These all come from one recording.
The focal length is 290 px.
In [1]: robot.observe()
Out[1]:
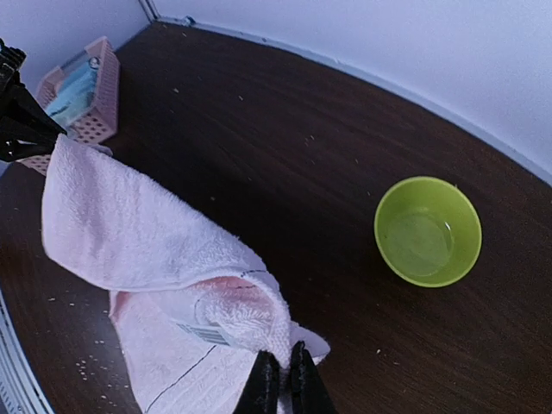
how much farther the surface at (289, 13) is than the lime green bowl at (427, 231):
15 cm.
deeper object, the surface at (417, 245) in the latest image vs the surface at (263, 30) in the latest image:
The surface at (263, 30) in the latest image.
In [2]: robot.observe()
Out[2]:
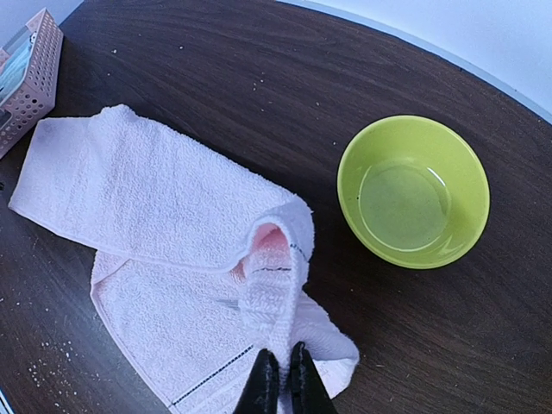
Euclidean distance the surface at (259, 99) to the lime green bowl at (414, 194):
18 cm.
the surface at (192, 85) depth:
31 cm.
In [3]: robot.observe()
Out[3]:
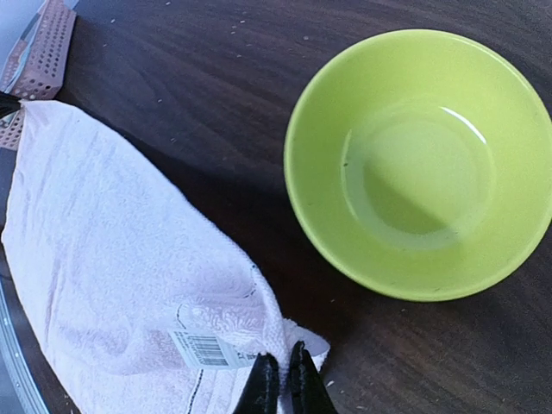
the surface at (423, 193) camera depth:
13 cm.
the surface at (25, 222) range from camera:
30 cm.
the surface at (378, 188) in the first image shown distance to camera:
34 cm.
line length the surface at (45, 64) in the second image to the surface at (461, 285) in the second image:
65 cm.
